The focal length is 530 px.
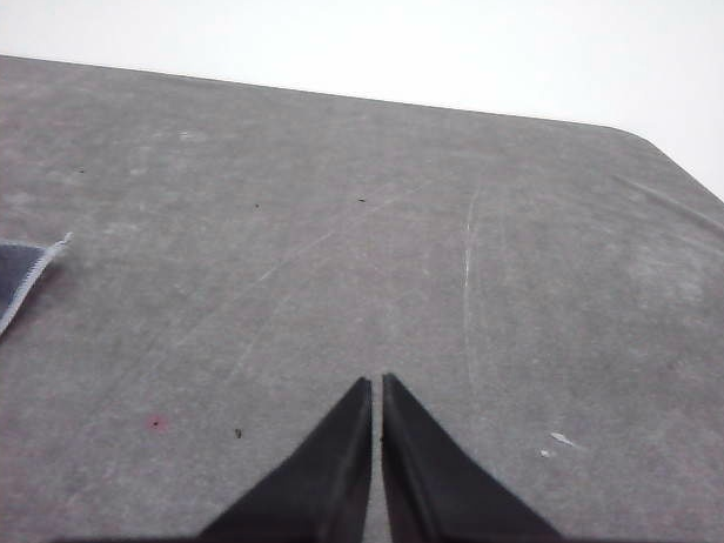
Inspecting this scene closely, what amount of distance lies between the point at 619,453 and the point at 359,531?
0.703ft

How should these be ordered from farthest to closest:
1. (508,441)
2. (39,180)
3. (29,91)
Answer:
(29,91) → (39,180) → (508,441)

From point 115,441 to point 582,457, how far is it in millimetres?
215

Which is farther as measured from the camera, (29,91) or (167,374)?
(29,91)

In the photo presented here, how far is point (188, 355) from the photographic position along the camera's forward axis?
28.3cm

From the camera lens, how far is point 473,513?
7.1 cm

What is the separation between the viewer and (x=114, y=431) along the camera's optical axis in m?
0.240

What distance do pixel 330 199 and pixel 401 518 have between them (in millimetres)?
374

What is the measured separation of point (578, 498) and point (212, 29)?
635 millimetres

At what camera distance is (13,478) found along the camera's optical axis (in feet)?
0.710

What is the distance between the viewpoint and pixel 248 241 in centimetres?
37.9

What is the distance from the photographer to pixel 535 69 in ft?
2.221

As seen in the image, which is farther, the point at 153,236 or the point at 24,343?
the point at 153,236

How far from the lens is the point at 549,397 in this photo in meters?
0.286

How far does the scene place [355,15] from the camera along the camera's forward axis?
25.28 inches

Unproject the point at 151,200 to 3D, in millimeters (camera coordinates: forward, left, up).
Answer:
(411, 161, 54)

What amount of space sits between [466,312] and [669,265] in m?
0.199

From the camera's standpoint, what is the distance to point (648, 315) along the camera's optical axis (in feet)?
1.184

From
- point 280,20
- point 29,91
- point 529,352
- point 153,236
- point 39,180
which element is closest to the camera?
point 529,352

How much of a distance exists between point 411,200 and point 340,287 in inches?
5.95

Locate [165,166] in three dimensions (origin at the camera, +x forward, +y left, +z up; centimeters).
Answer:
(46.2, 16.9, 9.0)

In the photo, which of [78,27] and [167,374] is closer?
[167,374]

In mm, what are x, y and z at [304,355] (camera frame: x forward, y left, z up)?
(292, 31, -46)
